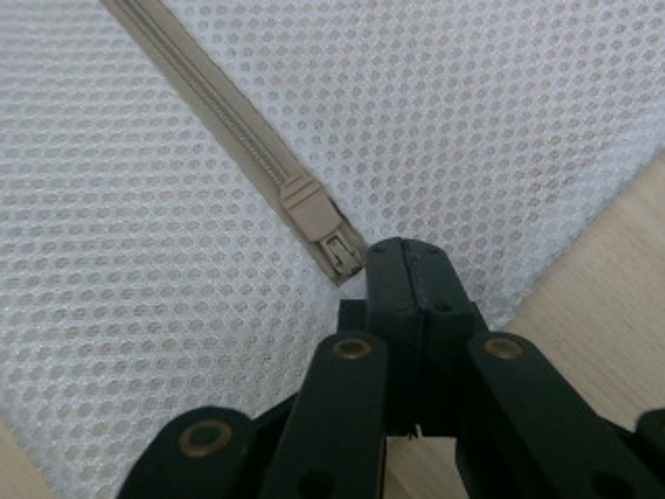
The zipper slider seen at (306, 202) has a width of 1cm.
